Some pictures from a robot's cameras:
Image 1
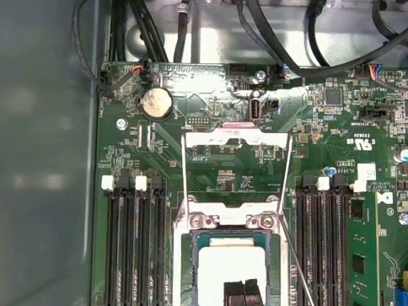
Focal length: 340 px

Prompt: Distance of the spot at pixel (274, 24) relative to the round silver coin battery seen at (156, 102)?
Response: That's roughly 4.4 inches.

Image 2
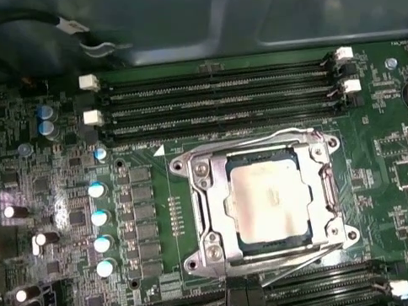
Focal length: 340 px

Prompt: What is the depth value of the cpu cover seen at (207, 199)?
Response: Around 7.3 inches.

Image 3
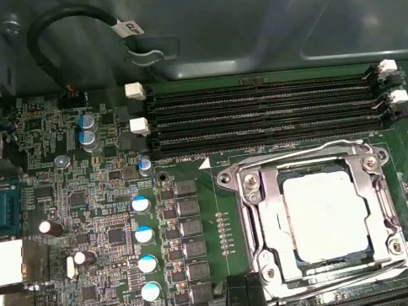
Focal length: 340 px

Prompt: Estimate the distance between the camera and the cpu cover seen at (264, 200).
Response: Around 6.7 inches.

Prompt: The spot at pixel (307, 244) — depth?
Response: Roughly 6.4 inches from the viewpoint.

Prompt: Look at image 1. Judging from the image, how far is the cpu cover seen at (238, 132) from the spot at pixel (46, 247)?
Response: About 5.1 inches apart.

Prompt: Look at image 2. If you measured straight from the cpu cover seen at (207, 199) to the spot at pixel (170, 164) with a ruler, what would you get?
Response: 1.1 inches

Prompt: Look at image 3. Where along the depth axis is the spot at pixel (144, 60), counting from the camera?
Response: About 6.9 inches.

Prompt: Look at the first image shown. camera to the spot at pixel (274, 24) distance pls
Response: Roughly 10.0 inches.

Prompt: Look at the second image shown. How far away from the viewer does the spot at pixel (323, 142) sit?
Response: About 7.7 inches.

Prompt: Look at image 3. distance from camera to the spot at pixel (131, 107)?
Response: It's about 6.7 inches away.

